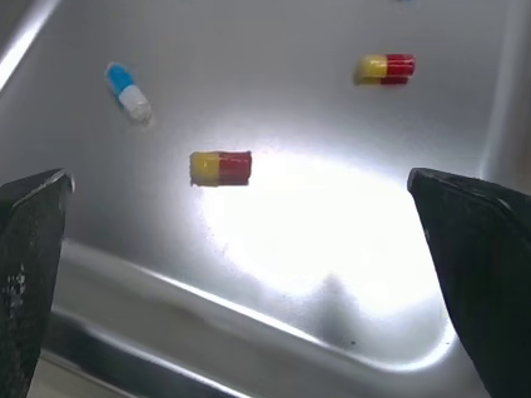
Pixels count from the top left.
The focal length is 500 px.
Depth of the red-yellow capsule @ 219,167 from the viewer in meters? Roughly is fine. Close to 0.15 m.
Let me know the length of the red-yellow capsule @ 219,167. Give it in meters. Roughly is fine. Somewhere around 0.02 m.
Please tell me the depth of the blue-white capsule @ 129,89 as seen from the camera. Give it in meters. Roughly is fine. I'd estimate 0.16 m.
